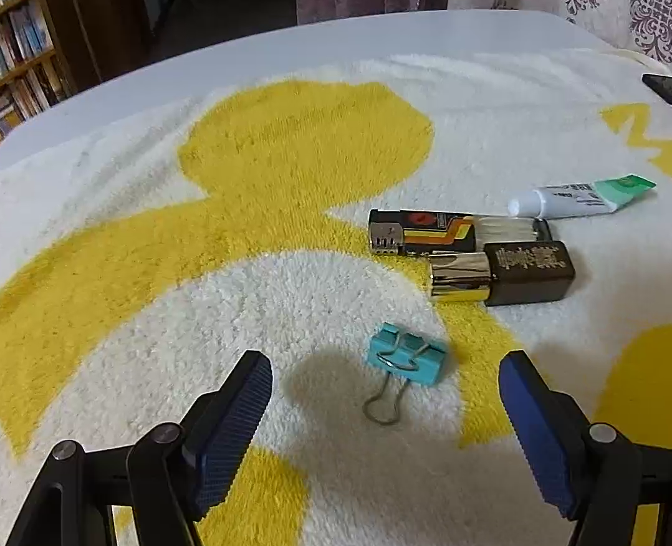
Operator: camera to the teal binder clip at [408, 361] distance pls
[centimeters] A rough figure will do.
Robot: about 13 centimeters
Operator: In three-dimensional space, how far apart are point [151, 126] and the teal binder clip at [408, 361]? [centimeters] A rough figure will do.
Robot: about 25 centimeters
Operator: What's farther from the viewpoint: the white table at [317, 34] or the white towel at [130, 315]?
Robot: the white table
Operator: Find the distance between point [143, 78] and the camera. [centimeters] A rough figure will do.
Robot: about 33 centimeters
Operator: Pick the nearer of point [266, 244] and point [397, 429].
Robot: point [397, 429]
